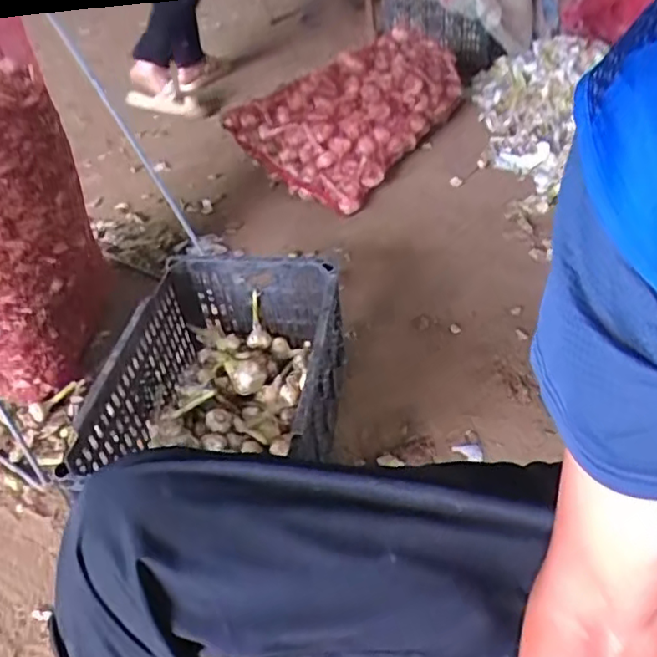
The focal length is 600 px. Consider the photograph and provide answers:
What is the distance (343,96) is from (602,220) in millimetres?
1317

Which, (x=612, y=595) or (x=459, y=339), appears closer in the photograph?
(x=612, y=595)

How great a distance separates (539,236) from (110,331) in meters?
0.915

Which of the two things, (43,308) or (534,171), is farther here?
(534,171)

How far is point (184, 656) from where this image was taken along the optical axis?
401mm

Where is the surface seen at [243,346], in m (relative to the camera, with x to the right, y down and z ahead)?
(-0.151, 0.032, 1.069)

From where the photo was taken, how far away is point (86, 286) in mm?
1085

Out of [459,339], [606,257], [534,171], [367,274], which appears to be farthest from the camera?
[534,171]

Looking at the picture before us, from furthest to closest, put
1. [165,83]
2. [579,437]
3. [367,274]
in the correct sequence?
[165,83], [367,274], [579,437]

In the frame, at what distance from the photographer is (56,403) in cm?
105.1

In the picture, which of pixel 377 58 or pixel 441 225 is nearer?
pixel 441 225

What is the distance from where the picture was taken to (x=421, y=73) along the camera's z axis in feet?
5.143

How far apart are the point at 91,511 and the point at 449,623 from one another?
9.59 inches

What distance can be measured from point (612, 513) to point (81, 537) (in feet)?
1.024

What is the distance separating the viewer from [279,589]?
0.393 meters

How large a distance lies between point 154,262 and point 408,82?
2.569 ft

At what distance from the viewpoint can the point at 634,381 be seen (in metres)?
0.267

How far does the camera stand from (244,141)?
4.838 ft

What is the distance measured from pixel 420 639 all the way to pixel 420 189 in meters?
1.234

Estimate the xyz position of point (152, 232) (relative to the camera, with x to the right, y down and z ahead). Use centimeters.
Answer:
(-43.0, -23.4, 147.1)

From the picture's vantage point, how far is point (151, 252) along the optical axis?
1394 mm

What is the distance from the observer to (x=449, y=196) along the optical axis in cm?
146.5

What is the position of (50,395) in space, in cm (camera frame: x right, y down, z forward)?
(-48.6, 11.8, 105.2)
